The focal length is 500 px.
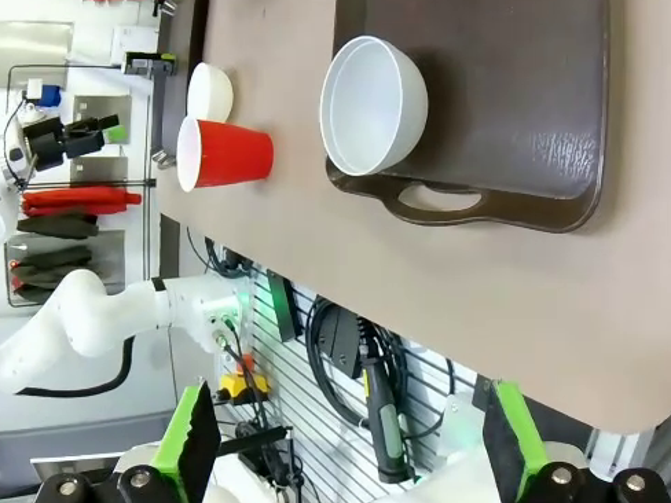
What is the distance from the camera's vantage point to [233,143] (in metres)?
0.602

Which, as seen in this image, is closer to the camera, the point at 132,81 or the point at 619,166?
the point at 619,166

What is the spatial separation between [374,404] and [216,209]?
1.365 ft

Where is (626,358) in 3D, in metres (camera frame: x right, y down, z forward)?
(0.179, 0.066, 0.267)

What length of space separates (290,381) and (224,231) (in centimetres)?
33.4

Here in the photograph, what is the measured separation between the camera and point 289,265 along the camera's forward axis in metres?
0.620

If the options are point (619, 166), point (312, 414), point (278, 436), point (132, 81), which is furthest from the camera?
point (132, 81)

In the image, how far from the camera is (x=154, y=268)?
410.3 centimetres

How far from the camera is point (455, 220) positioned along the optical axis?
0.339 m

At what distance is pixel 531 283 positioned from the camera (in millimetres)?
328

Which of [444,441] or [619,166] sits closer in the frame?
[619,166]

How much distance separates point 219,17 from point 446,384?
27.39 inches

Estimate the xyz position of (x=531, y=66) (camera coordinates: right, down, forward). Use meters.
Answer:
(0.134, -0.127, 0.309)

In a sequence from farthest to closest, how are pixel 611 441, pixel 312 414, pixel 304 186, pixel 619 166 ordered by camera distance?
pixel 312 414 → pixel 304 186 → pixel 611 441 → pixel 619 166

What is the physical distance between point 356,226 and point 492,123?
0.192 metres

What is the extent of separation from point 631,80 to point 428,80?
179 millimetres

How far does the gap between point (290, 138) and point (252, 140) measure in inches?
2.26

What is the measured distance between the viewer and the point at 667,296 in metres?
0.243

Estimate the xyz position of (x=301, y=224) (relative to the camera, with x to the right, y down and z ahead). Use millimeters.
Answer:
(-40, -32, 587)

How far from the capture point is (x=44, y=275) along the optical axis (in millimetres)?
3468

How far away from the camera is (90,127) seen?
28.72 inches

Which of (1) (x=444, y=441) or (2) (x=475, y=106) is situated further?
(1) (x=444, y=441)

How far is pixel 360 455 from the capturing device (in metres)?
0.772
